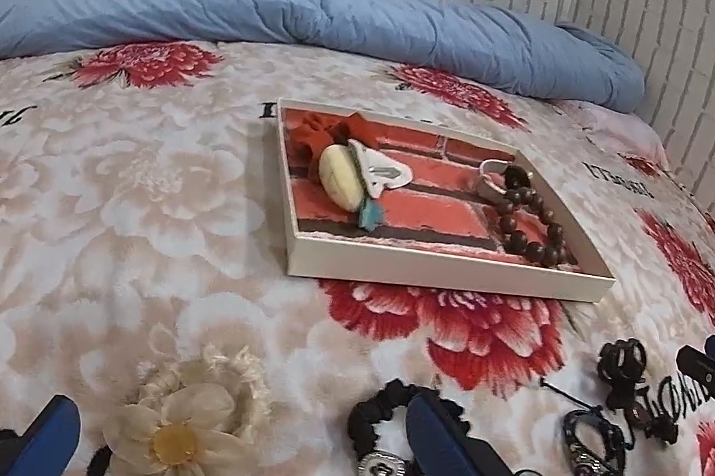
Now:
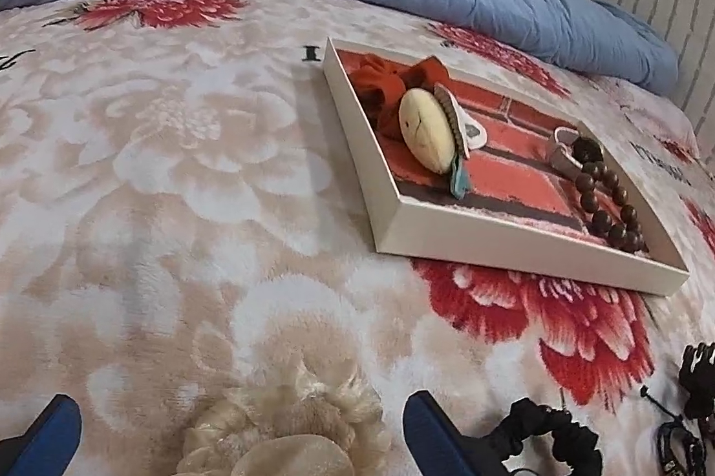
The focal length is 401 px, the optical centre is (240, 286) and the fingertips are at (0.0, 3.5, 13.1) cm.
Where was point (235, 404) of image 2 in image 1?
[171, 370]
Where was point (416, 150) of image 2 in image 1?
[331, 195]
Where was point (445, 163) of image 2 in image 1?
[354, 204]
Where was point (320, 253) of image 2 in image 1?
[245, 277]
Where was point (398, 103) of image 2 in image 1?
[319, 157]
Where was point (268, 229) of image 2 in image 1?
[208, 261]
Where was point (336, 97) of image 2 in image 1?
[277, 152]
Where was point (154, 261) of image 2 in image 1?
[126, 283]
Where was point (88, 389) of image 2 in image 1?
[80, 366]
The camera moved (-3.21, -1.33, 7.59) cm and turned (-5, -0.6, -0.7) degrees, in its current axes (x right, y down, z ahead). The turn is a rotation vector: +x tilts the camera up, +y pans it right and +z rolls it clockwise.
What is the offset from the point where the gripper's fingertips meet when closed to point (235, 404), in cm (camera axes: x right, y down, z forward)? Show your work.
Same point in image 1: (171, 370)
Lens distortion: small
Corrected for the turn = (171, 370) rotated by (5, 0.6, 0.7) degrees = (175, 333)
Disparity in y = 333 − 404 = -71 px
Pixels from centre = 333 − 286 = 47 px
Depth = (focal length × move down − pixels from centre × move ahead) ÷ disparity = (401 × (-1.33) − 47 × 7.59) ÷ (-71) = (-533.33 − 356.73) ÷ (-71) = -890.06 ÷ (-71) = 12.5 cm
Right of the camera = (x − centre x) × depth ÷ focal length = (235 − 240) × 12.5 ÷ 401 = -0.2 cm
Down from the camera = (y − centre y) × depth ÷ focal length = (404 − 286) × 12.5 ÷ 401 = 3.7 cm
From the fingertips = (right, down, depth) − fingertips = (-0.2, 3.7, 12.5) − (0.0, 3.5, 13.1) = (-0.2, 0.2, -0.6) cm
Between the fingers? yes
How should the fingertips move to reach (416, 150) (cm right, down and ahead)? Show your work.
Same point in image 1: (331, 195)
Lens distortion: too large to triangulate
Depth by eye ≈ 21.6 cm
Right of the camera ≈ 10.6 cm
Down from the camera ≈ -8.2 cm
From the fingertips = (right, down, depth) − fingertips = (10.6, -8.2, 21.6) − (0.0, 3.5, 13.1) = (10.6, -11.7, 8.5) cm
Between the fingers? no
